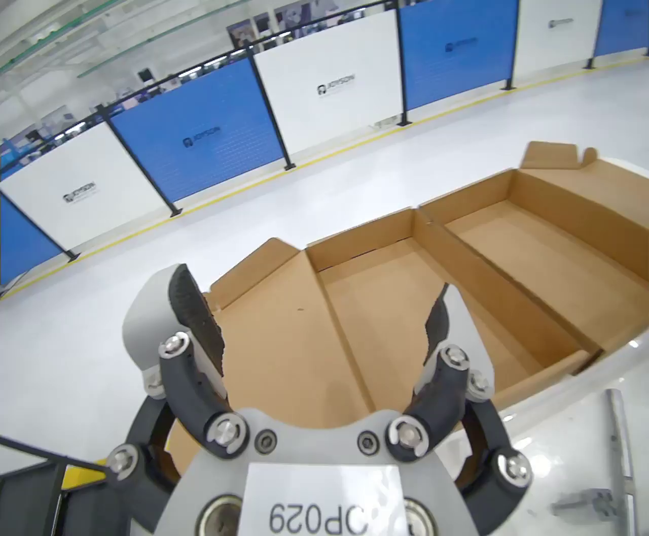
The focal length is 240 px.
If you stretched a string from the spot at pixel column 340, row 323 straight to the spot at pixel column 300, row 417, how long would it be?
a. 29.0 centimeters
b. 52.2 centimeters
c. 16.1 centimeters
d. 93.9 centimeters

c

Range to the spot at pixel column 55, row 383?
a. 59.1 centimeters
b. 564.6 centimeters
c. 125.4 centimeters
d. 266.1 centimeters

c

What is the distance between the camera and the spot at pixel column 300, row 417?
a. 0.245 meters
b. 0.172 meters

a

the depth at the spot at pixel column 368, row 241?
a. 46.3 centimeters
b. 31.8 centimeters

a

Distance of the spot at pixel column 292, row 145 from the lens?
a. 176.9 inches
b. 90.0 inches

b

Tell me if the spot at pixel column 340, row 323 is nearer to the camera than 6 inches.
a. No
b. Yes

a

